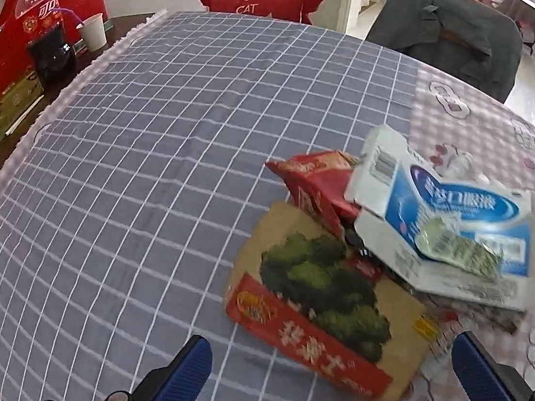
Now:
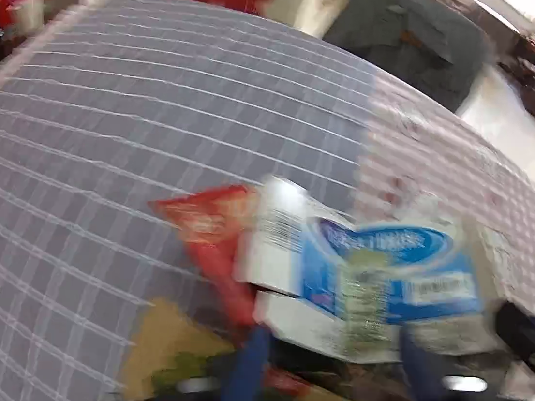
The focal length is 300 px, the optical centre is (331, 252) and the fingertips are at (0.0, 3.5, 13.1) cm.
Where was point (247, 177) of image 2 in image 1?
[320, 145]
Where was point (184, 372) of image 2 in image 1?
[291, 248]
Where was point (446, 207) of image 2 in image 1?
[483, 168]
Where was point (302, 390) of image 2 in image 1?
[376, 276]
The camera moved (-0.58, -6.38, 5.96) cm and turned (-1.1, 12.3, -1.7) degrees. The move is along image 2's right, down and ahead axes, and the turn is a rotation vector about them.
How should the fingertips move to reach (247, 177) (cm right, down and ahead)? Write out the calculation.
In image 1: (320, 145)
Lens distortion: too large to triangulate
Estimated depth ≈ 25.7 cm
Right of the camera ≈ -7.5 cm
Down from the camera ≈ -6.7 cm
Offset = (right, down, depth) - fingertips = (-7.5, -6.7, 25.7) - (0.0, 3.5, 13.1) = (-7.5, -10.2, 12.6) cm
Is that point where the fingertips would close? no
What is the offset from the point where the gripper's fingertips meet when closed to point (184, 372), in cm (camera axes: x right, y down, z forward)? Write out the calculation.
In image 1: (291, 248)
Lens distortion: too large to triangulate
Estimated depth ≈ 13.6 cm
Right of the camera ≈ -7.8 cm
Down from the camera ≈ 6.4 cm
Offset = (right, down, depth) - fingertips = (-7.8, 6.4, 13.6) - (0.0, 3.5, 13.1) = (-7.8, 2.9, 0.5) cm
Is that point where the fingertips would close? no
